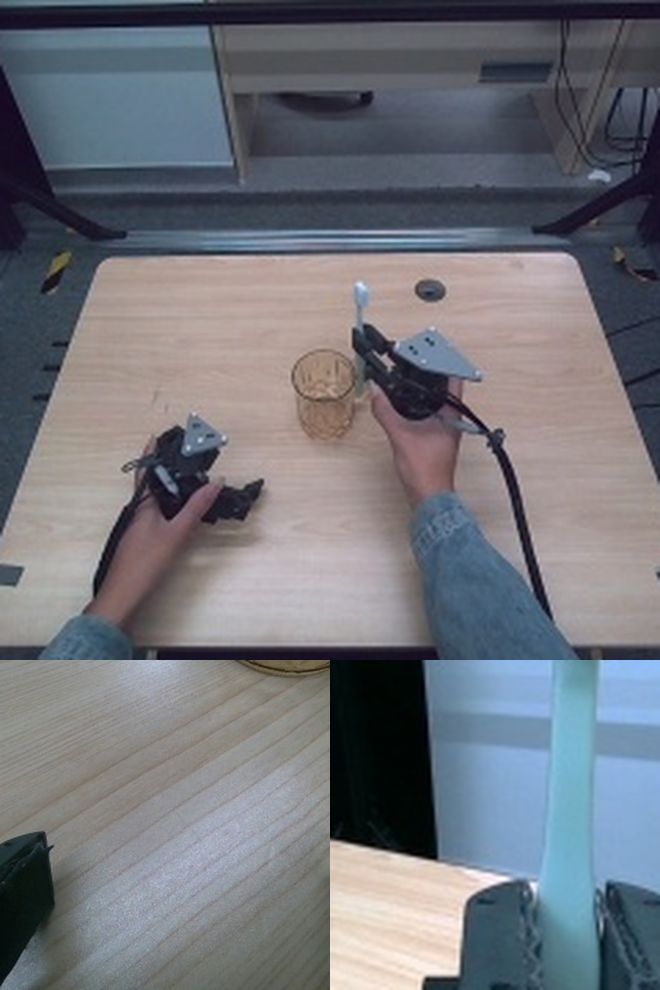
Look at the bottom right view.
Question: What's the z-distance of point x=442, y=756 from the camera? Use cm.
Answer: approx. 175.4 centimeters

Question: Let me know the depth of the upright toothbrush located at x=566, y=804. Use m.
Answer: approx. 0.100 meters

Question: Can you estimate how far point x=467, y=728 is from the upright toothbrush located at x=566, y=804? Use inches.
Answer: approx. 63.0 inches

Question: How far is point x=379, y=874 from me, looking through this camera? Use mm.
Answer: approx. 495 millimeters

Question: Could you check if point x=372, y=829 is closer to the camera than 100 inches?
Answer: yes

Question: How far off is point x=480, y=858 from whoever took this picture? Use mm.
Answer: approx. 1783 millimeters

